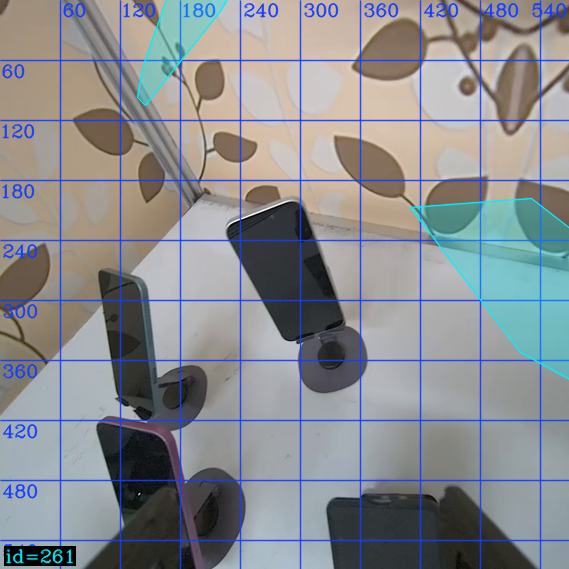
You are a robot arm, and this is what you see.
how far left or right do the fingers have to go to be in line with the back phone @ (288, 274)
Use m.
Estimate: 0.017 meters left.
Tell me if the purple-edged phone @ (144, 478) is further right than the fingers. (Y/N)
N
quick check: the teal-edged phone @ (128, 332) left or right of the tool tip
Easy: left.
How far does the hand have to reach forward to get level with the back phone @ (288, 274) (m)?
0.245 meters more.
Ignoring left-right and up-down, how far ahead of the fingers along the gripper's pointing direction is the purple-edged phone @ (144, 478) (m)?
About 0.124 meters along the axis.
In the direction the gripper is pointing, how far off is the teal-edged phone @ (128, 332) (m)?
That'd be 0.251 meters.
